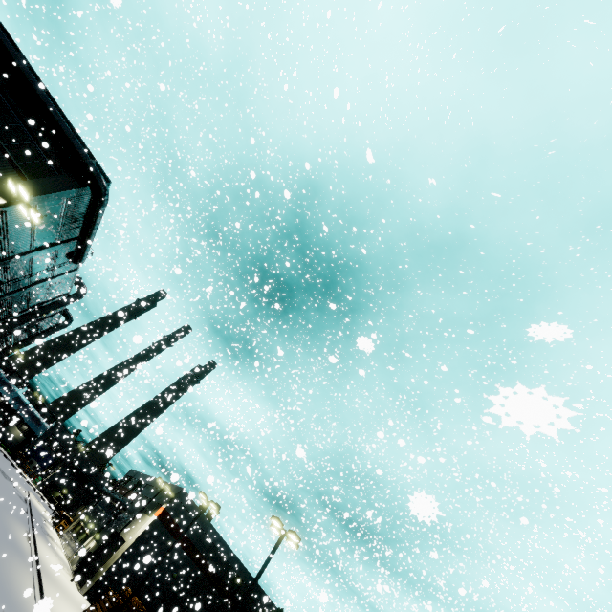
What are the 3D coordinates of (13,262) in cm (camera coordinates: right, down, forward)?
(-2175, -324, 2278)

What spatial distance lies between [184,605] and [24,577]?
2005 centimetres

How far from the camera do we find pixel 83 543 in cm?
3641

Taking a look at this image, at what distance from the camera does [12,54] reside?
17609 millimetres

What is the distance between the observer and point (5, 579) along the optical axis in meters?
16.4

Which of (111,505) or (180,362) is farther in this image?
(111,505)

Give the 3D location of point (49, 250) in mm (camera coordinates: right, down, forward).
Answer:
(-20269, -4416, 24156)

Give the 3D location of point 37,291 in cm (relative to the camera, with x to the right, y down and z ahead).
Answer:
(-2768, -153, 3158)

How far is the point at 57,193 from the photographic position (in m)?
18.3

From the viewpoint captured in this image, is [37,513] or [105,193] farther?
[37,513]

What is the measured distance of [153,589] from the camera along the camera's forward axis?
3086 centimetres

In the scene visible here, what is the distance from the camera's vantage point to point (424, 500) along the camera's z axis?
1.95 m

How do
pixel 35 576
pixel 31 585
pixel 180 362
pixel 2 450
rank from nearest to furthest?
pixel 180 362, pixel 31 585, pixel 35 576, pixel 2 450

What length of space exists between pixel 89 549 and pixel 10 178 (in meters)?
40.4

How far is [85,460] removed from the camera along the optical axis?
77438mm

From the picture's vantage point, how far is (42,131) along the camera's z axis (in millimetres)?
18734

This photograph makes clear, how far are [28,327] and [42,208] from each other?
99.4ft

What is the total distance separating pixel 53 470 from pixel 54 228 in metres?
77.8

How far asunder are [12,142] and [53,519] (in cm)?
5897

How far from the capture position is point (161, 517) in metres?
32.8

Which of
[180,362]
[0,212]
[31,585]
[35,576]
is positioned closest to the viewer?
[180,362]

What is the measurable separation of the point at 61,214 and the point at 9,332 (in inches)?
1116

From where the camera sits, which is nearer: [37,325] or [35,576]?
[35,576]
